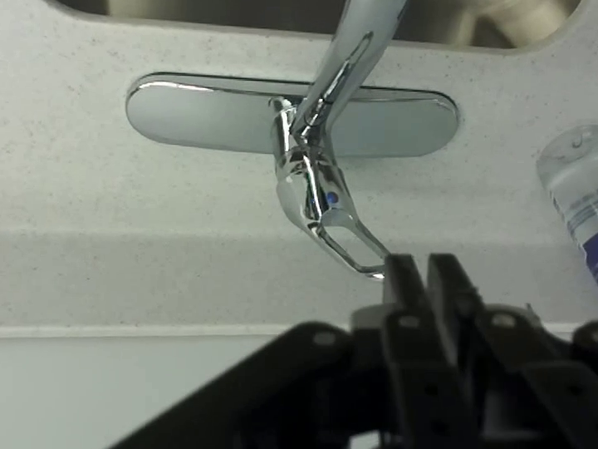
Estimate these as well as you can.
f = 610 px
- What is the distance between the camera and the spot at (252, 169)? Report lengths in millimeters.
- 505 millimeters
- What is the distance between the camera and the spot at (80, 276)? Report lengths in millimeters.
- 508 millimeters
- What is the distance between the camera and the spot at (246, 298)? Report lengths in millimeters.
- 514 millimeters
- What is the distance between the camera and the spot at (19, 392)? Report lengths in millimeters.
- 449 millimeters
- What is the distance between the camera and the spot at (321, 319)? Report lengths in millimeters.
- 510 millimeters
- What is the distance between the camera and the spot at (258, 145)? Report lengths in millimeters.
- 473 millimeters
